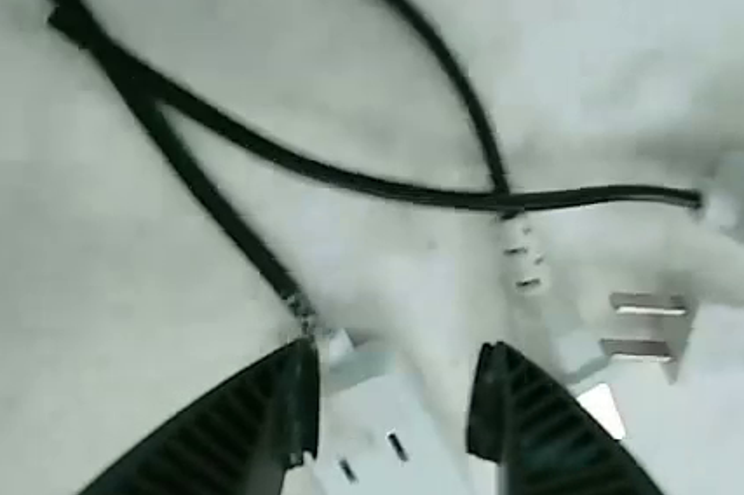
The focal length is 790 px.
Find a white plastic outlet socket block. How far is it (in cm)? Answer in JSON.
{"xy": [394, 481], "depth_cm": 16.9}
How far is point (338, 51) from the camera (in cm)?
16.7
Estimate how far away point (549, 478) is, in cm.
9.8
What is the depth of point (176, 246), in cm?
17.4
